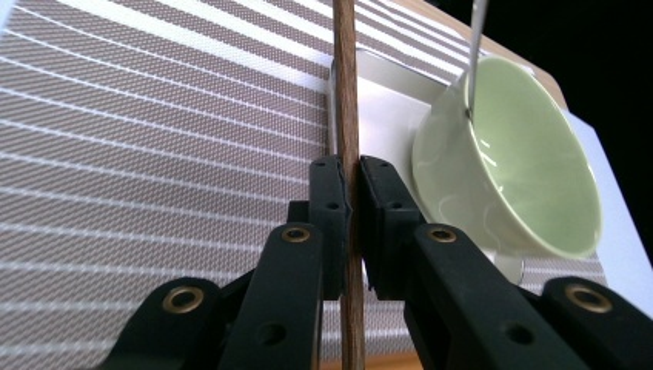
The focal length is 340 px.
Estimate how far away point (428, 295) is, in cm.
6.8
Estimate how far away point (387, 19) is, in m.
0.279
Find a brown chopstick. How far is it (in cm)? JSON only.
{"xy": [345, 85], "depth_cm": 10.6}
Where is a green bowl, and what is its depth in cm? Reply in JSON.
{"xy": [522, 154], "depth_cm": 23.7}
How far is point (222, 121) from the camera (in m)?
0.166
